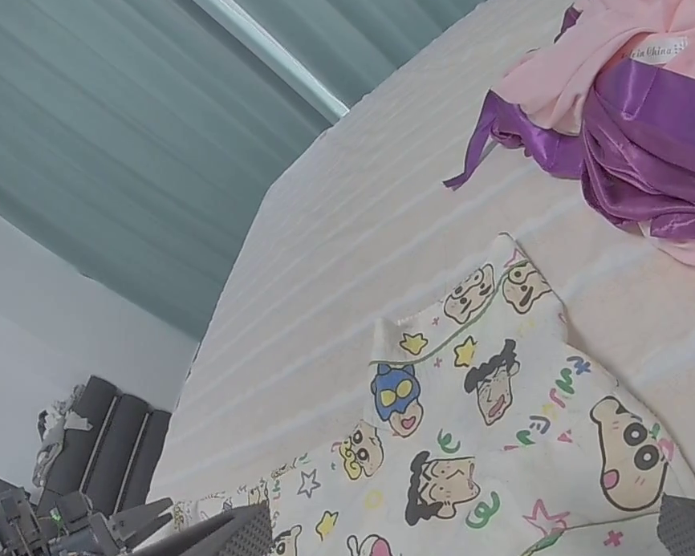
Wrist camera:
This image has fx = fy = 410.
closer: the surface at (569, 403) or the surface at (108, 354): the surface at (569, 403)
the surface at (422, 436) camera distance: 0.253 m
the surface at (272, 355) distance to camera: 0.543 m
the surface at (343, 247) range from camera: 0.563 m
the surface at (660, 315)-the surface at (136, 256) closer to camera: the surface at (660, 315)
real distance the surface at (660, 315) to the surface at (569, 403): 0.072 m
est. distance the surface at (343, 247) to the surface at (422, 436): 0.345 m
